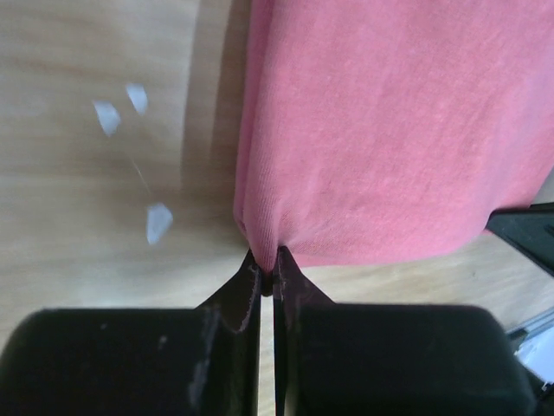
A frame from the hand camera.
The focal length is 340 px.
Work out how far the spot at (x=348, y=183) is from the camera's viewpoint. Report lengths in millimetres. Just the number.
151
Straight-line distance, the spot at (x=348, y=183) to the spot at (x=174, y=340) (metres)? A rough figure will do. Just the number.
0.13
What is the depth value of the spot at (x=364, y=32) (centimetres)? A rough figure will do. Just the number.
12
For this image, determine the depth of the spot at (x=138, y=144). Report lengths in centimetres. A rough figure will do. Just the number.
11
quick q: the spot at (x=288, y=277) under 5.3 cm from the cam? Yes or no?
No
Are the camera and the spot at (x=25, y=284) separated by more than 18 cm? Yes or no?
No
